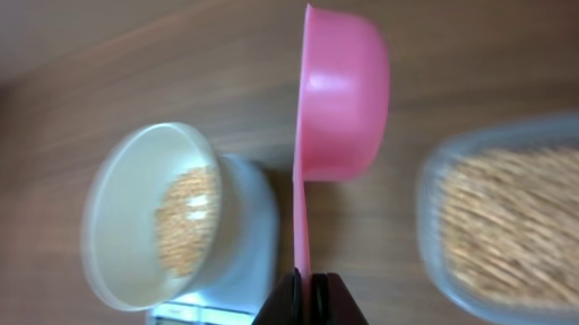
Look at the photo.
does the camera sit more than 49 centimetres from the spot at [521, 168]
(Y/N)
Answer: N
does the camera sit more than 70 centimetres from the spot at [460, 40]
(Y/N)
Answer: N
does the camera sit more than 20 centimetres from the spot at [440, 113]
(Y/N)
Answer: Y
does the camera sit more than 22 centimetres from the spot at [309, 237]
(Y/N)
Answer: Y
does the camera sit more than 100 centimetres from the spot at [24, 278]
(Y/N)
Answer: N
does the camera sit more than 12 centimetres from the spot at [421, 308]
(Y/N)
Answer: Y
